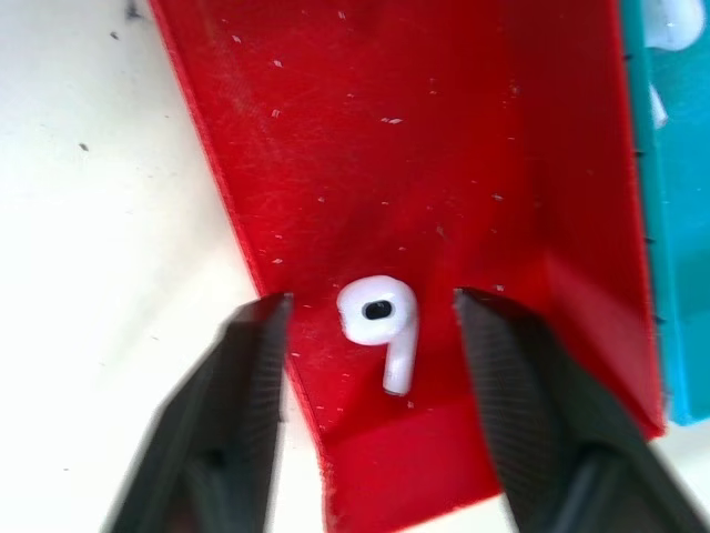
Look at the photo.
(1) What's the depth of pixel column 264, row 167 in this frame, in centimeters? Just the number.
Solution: 10.1
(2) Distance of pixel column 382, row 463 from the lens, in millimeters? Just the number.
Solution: 112
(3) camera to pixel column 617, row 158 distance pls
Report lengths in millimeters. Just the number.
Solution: 80
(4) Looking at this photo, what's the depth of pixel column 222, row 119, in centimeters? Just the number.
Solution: 9.7
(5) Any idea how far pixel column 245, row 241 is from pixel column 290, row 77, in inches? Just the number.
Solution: 1.5
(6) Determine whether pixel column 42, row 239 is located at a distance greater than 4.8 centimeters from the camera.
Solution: yes
